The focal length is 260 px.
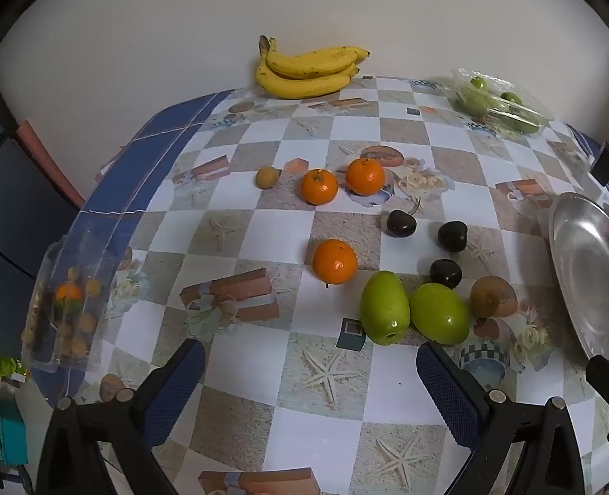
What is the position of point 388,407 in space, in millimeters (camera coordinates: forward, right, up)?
(151, 61, -115)

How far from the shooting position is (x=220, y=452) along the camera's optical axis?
147mm

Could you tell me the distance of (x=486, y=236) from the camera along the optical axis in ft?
0.686

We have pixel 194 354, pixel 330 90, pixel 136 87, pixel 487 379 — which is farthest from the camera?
pixel 136 87

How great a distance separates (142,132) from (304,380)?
658mm

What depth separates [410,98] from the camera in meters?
0.360

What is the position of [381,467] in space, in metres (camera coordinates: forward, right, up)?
(0.125, 0.055, -0.157)

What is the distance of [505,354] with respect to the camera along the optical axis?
0.485 ft

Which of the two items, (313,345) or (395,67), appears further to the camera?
(395,67)

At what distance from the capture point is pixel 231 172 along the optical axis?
12.45 inches

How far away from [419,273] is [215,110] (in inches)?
18.85

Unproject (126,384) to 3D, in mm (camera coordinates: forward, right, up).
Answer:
(188, -188, -138)

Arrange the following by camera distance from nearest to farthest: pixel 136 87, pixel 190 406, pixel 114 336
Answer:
pixel 190 406
pixel 114 336
pixel 136 87

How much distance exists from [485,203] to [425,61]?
361 mm

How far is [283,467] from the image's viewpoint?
0.137 m

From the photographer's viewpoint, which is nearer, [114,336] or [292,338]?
[292,338]

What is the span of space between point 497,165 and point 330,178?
9.15 inches

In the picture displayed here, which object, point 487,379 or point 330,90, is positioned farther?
point 330,90

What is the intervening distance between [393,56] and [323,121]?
25.2 centimetres

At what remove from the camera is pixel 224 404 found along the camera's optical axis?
0.558ft

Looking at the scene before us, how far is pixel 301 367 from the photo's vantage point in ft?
0.587

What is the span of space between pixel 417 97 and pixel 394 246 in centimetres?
32.2

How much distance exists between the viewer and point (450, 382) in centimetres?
6.7
